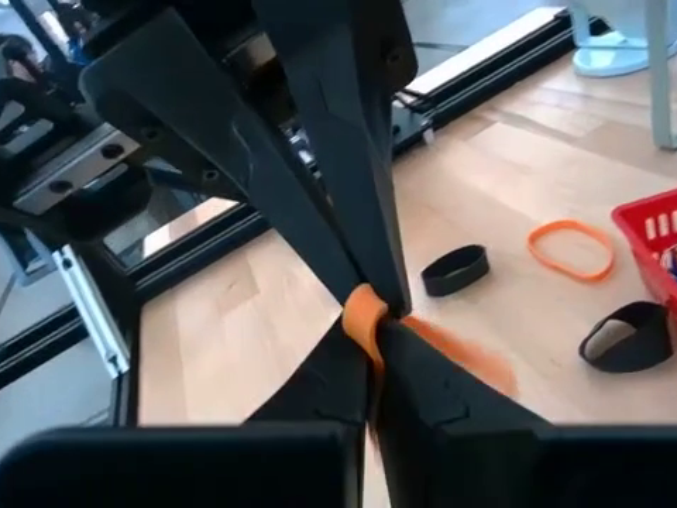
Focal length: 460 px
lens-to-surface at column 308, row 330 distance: 393 millimeters
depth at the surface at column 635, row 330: 255 millimeters
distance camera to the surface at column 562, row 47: 589 millimeters
